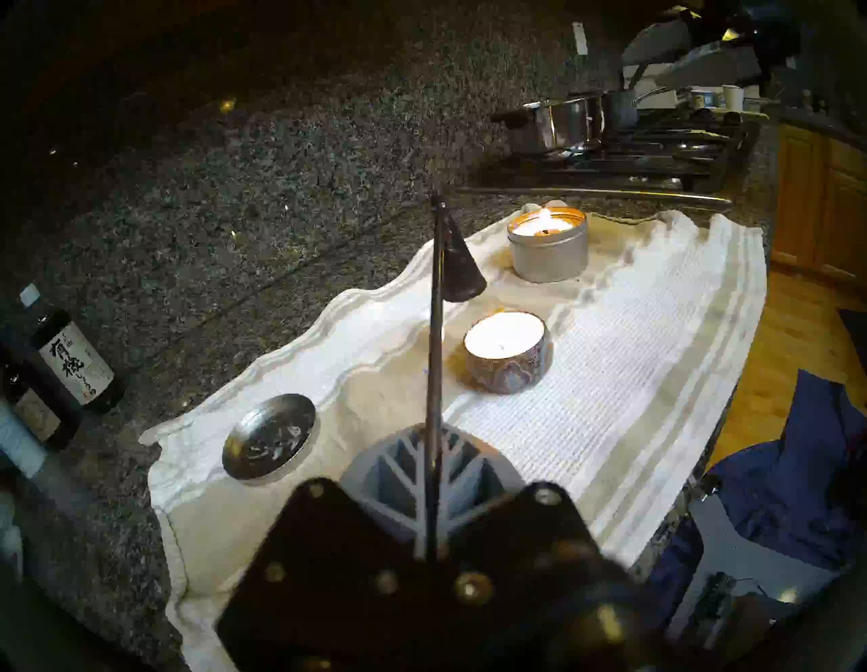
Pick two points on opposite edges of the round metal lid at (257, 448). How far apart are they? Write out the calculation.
Real size ≈ 8.1 cm
Edge pixels: (225, 470), (315, 411)
Size in pixels = √((315 - 225)² + (470 - 411)²) = 108 px
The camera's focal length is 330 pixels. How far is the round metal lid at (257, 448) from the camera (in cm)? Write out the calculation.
Depth = focal length × real size / size in pixels = 330 × 8.1 / 108 = 24.8 cm
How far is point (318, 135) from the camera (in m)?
0.541
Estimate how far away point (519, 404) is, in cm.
21.8
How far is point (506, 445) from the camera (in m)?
0.196
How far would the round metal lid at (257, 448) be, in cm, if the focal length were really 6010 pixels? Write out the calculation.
Depth = focal length × real size / size in pixels = 6010 × 8.1 / 108 = 450.8 cm
